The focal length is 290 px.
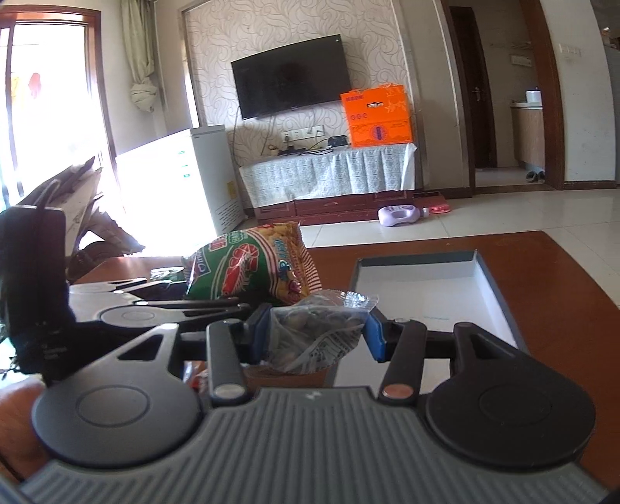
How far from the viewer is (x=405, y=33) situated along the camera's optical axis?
5.569ft

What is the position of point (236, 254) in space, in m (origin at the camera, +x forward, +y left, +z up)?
(0.196, 0.054, -0.013)

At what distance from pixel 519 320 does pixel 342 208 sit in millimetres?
1748

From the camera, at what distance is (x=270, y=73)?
6.494 feet

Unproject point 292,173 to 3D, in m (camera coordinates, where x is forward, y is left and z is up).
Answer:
(1.942, 0.153, 0.426)

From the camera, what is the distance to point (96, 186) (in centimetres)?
105.3

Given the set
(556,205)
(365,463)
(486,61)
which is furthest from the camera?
(486,61)

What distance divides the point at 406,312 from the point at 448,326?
0.177 ft

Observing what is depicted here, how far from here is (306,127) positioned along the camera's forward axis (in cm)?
219.9

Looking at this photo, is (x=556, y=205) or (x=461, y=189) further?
(x=461, y=189)

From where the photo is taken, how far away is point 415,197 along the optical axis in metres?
2.084

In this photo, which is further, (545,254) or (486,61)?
(486,61)

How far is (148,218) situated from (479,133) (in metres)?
3.672

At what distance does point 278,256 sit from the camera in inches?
7.78

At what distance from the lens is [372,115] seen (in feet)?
5.482

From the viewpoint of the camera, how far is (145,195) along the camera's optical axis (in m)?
1.997

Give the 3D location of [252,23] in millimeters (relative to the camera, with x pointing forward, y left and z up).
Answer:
(1890, 525, 1779)

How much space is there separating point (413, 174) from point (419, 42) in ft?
3.528

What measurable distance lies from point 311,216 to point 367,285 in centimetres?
170.6

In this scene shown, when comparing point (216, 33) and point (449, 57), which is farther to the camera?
point (216, 33)

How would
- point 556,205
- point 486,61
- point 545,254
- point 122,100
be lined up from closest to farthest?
point 545,254 < point 556,205 < point 122,100 < point 486,61

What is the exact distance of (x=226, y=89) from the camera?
2.174 meters

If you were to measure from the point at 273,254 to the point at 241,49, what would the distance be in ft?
8.121
